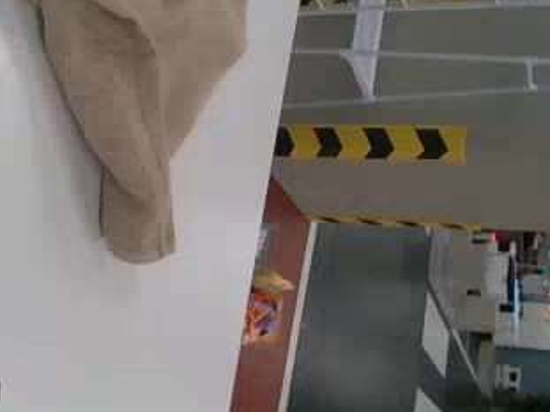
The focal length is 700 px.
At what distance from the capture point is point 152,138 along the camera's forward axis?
1.492 ft

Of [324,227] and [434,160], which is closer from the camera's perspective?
[434,160]

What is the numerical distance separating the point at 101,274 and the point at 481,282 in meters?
7.044

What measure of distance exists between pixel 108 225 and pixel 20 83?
4.38 inches

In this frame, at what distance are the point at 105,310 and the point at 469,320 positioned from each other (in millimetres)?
8488

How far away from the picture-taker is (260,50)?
2.341 feet

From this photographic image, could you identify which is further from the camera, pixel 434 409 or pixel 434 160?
pixel 434 409

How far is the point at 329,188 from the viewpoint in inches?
114.49

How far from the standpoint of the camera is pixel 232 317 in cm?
67.1

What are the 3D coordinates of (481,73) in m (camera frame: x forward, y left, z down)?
(2.469, -0.726, -0.467)

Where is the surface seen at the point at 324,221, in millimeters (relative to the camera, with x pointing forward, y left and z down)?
(3616, -254, 84)

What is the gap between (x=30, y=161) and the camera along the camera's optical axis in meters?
0.406

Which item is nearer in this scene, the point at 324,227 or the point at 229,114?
the point at 229,114

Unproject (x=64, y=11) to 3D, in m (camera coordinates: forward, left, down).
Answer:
(0.407, 0.123, -0.114)

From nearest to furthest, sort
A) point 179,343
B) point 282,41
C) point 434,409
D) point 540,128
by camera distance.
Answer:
1. point 179,343
2. point 282,41
3. point 540,128
4. point 434,409

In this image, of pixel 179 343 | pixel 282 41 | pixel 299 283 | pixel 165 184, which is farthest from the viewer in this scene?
pixel 299 283

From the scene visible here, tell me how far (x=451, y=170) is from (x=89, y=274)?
222.0cm

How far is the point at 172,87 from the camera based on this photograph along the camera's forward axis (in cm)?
52.8

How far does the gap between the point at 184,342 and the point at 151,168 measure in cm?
19.7

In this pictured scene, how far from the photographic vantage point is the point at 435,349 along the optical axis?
291.06 inches

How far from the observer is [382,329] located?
5065 millimetres

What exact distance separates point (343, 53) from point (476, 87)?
53.2 cm

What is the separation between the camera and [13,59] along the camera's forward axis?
0.390m
